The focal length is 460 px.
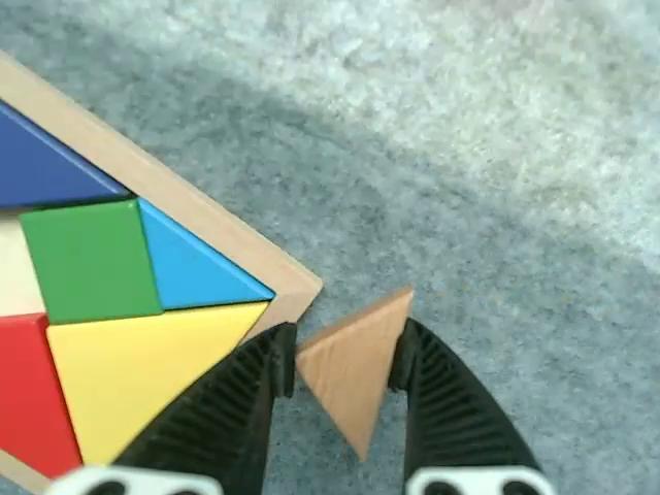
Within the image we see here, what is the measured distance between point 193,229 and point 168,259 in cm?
1.2

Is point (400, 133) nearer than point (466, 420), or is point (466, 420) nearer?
point (466, 420)

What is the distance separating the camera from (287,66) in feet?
0.44

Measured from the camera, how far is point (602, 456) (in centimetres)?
16.0

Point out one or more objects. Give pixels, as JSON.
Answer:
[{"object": "tan wooden triangle", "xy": [351, 361]}]

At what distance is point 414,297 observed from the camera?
5.85 inches

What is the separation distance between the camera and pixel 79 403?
0.486 ft

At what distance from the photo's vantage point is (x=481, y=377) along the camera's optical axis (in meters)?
0.15

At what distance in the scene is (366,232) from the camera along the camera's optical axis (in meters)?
0.14

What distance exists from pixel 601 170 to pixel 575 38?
3.8 cm

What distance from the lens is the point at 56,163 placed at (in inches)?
5.23

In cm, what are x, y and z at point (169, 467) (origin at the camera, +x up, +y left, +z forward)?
(-3.6, 2.8, 7.6)

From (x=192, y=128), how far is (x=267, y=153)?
0.02 meters

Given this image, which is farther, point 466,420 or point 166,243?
point 166,243

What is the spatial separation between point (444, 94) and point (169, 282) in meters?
0.10

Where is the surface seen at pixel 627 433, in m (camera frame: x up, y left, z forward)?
(-0.063, -0.096, 0.157)

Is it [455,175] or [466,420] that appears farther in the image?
[455,175]

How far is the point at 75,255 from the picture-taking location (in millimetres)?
138
